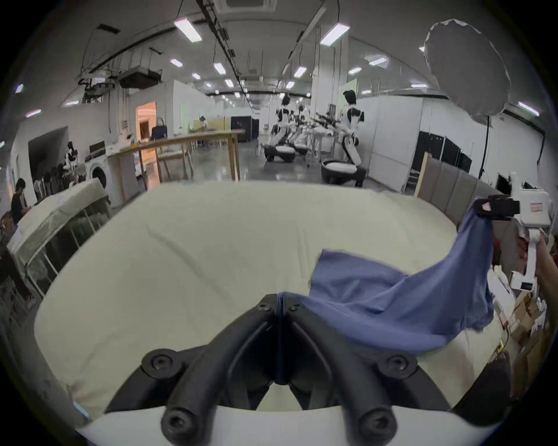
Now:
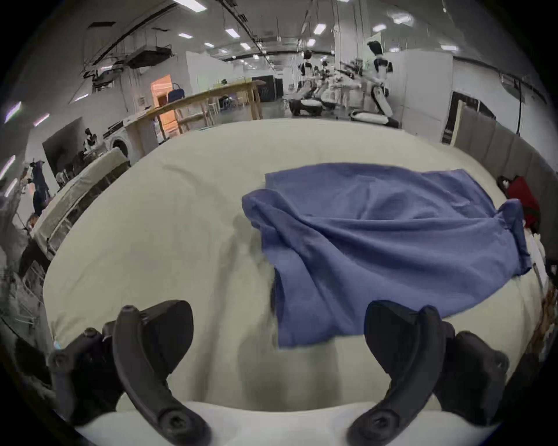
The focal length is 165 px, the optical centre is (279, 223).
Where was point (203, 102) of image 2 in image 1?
[184, 143]
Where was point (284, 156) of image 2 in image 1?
[267, 242]
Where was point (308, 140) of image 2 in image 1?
[285, 219]
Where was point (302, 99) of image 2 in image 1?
[277, 146]
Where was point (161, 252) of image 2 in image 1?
[182, 336]
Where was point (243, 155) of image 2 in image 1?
[230, 236]
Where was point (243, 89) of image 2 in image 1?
[224, 138]
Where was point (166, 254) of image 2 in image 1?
[187, 338]
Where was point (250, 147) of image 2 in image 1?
[235, 225]
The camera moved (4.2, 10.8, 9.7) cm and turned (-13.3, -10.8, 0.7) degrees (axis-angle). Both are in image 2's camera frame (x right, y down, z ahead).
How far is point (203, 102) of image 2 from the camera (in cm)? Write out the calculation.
Same point in image 1: (184, 143)
Lens distortion: too large to triangulate
Depth ≈ 203.2 cm
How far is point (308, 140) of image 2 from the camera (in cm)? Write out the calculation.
Same point in image 1: (285, 219)
Lens distortion: too large to triangulate
Depth ≈ 47.1 cm
